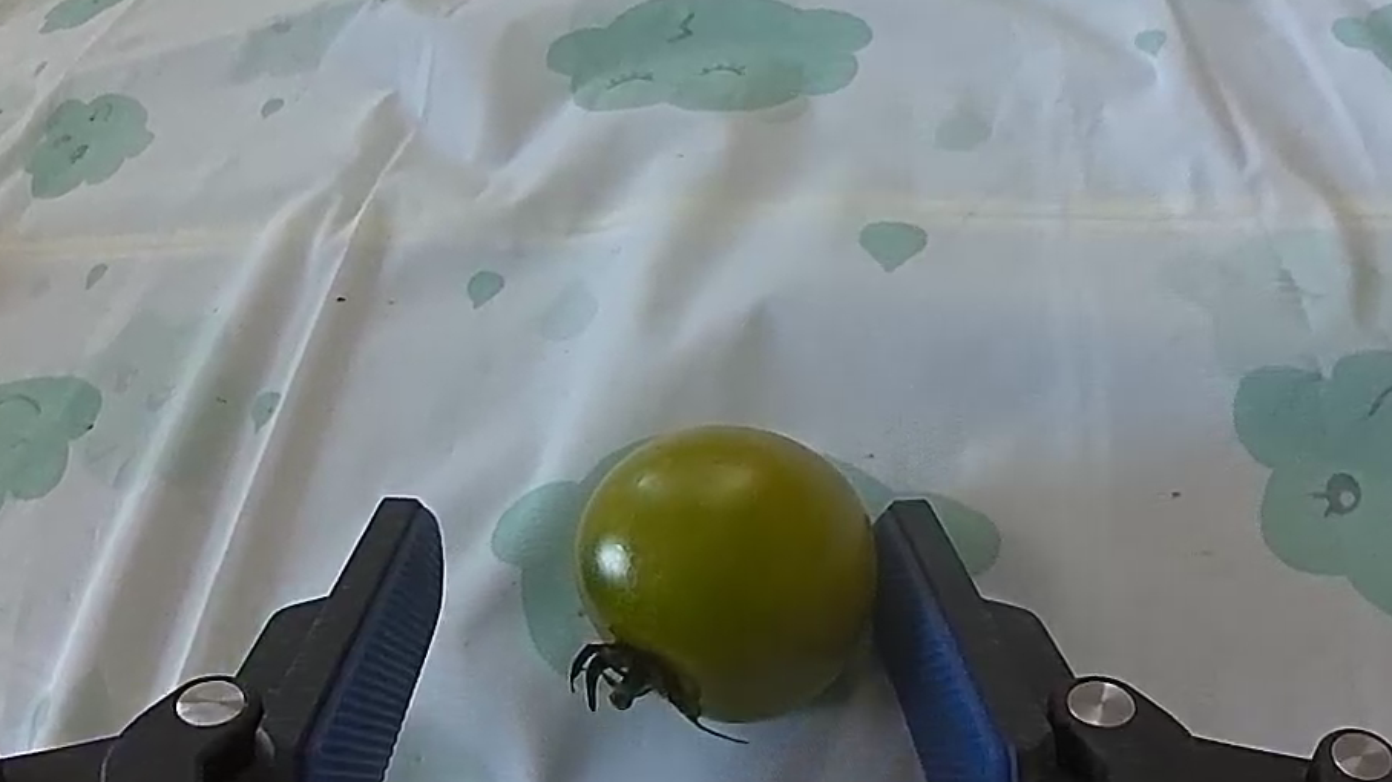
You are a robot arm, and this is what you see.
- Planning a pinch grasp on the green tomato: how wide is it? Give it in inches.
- A gripper closing on the green tomato needs an opening of about 1.4 inches.
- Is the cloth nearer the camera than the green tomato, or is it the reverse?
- Comparing the cloth with the green tomato, the nearer to the camera is the green tomato.
